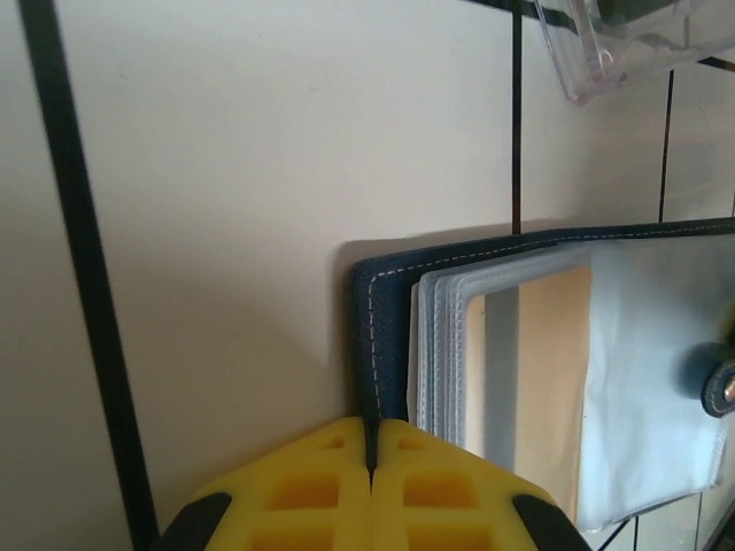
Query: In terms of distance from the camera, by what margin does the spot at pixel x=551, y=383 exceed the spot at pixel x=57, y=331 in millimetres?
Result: Estimated 56 mm.
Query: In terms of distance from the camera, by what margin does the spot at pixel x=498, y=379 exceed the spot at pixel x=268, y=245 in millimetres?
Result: Estimated 25 mm.
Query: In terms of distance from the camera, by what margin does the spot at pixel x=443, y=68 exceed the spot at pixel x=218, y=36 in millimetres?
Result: Estimated 29 mm.
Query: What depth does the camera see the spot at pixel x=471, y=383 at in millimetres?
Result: Approximately 97 mm.
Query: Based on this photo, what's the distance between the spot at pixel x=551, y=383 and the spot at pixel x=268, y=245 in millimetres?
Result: They're about 83 mm apart.
